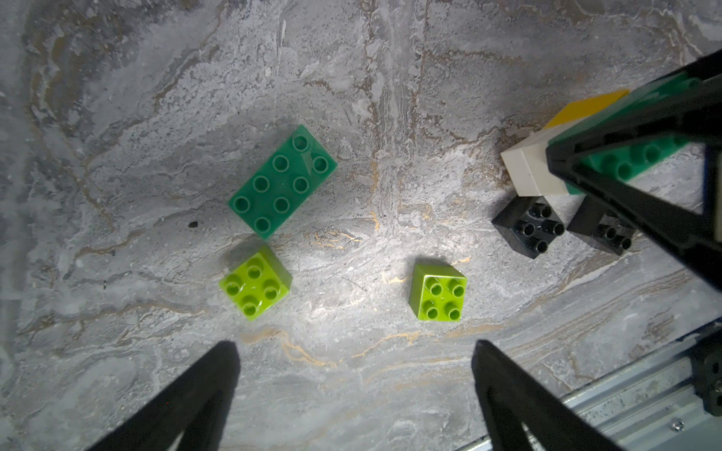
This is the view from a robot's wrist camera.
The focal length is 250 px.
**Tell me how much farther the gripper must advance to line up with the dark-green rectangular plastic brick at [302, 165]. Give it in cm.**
8.2cm

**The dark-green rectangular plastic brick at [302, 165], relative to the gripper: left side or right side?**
left

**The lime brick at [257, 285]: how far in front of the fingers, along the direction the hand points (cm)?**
5.8cm

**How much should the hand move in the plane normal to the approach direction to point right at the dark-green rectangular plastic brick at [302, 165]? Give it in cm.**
3.1cm to the left / 4.6cm up

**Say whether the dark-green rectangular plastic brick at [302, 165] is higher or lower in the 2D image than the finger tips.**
higher

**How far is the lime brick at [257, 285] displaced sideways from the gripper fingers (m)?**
0.060m to the left

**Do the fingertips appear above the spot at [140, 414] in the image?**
yes

